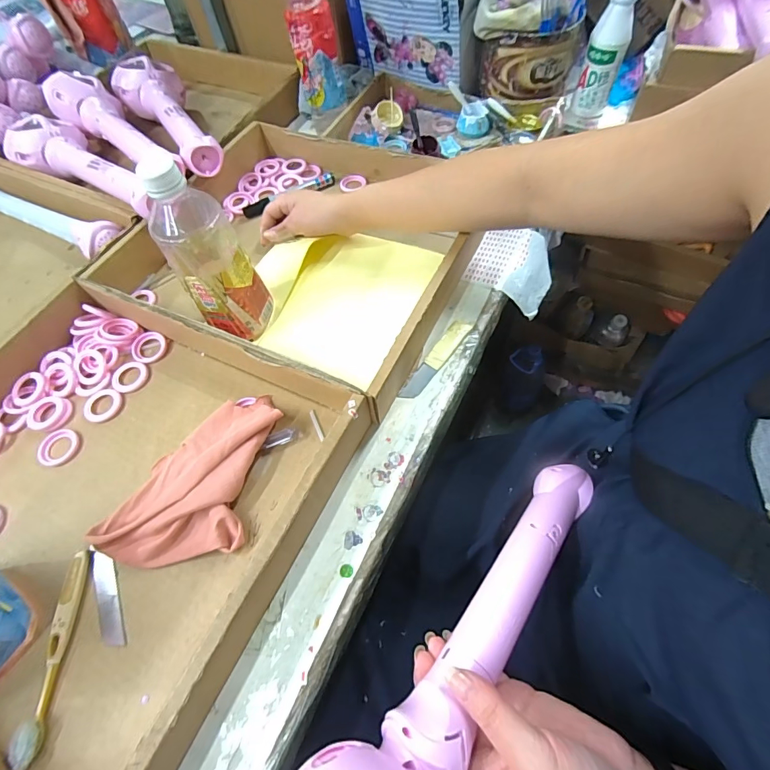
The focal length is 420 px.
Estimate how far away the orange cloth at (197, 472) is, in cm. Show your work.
Endpoints: (280, 411), (126, 565)
Actual size ≈ 19.3 cm
Apparent size = √((280 - 126)² + (565 - 411)²) = 218 px
Depth = focal length · actual size / apparent size = 420 · 19.3 / 218 = 37.2 cm
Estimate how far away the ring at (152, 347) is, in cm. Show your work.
Endpoints: (130, 347), (168, 347)
Actual size ≈ 4.3 cm
Apparent size = 168 - 130 = 38 px
Depth = focal length · actual size / apparent size = 420 · 4.3 / 38 = 47.5 cm
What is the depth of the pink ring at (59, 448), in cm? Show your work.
Endpoints: (37, 448), (80, 448)
Actual size ≈ 4.2 cm
Apparent size = 80 - 37 = 43 px
Depth = focal length · actual size / apparent size = 420 · 4.2 / 43 = 41.0 cm
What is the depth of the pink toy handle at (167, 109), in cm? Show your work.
Endpoints: (120, 62), (222, 165)
Actual size ≈ 21.2 cm
Apparent size = √((222 - 120)² + (165 - 62)²) = 145 px
Depth = focal length · actual size / apparent size = 420 · 21.2 / 145 = 61.4 cm
